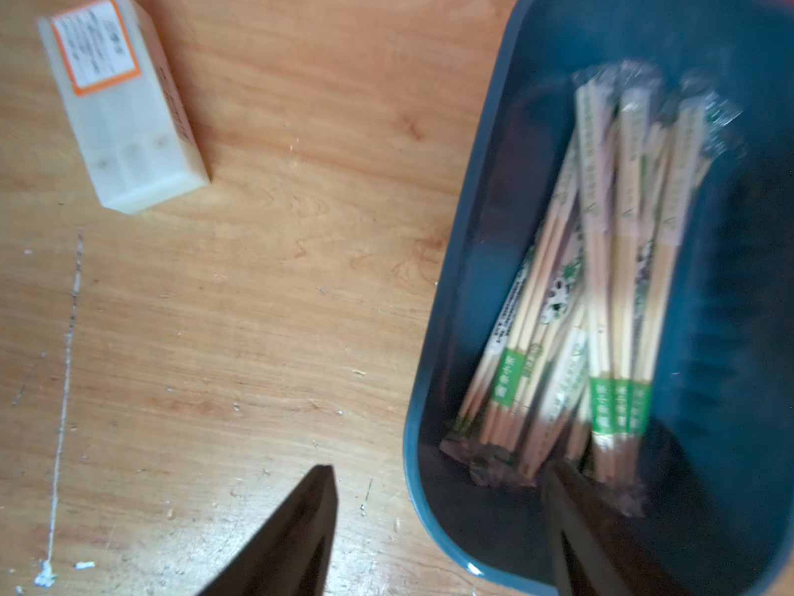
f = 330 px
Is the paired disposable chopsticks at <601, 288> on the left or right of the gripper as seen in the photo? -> Right.
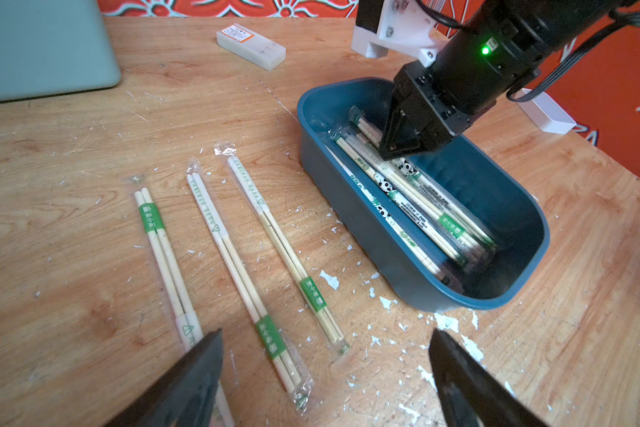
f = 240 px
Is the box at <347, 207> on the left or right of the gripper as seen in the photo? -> Right.
